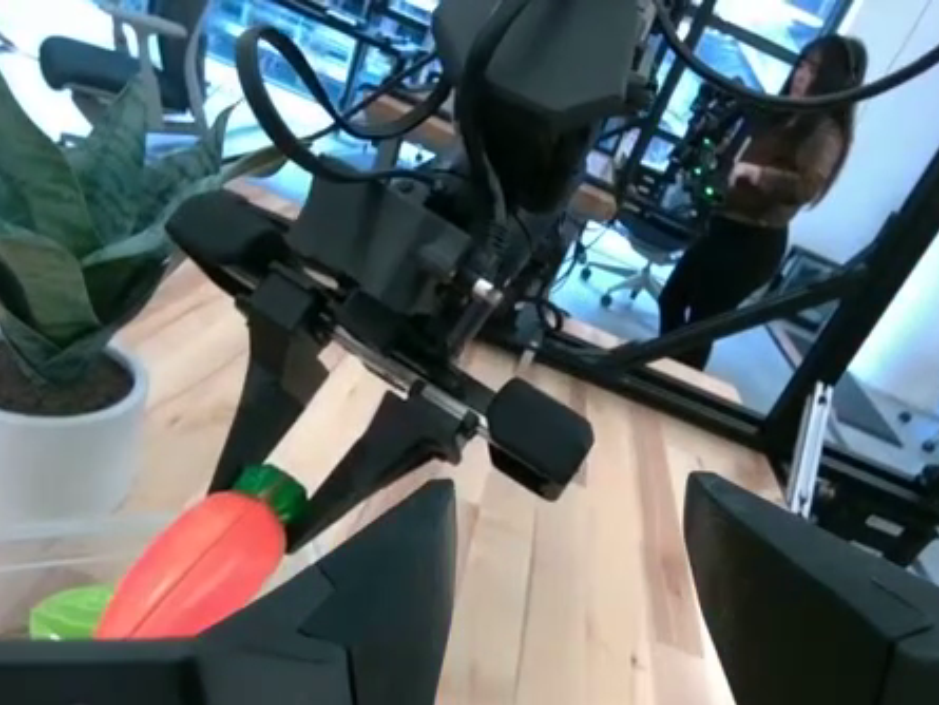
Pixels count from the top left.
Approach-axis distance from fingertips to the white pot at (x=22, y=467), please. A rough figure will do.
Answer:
~19 cm.
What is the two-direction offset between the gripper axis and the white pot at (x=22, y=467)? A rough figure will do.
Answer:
Left: 24 cm, down: 9 cm.
